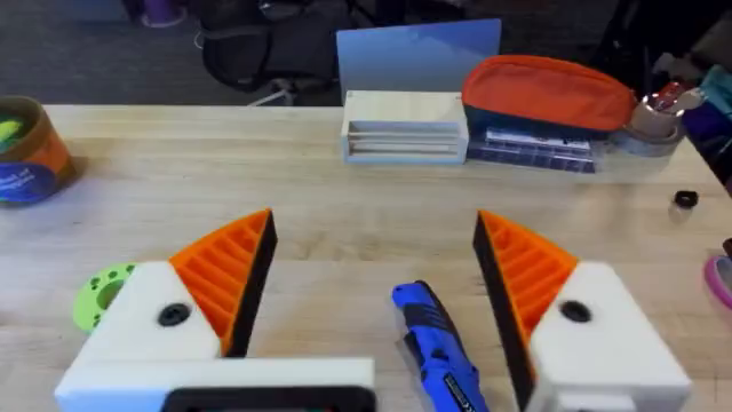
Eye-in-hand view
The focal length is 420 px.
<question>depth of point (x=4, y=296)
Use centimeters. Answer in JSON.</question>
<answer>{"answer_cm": 49.1}</answer>
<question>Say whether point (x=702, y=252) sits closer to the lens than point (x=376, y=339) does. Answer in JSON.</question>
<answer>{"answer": false}</answer>
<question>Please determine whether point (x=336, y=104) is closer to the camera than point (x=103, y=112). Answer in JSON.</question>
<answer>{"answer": false}</answer>
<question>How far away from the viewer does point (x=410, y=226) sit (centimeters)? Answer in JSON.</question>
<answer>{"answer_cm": 55.8}</answer>
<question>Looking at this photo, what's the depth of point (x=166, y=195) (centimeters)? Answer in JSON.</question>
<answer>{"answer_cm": 59.6}</answer>
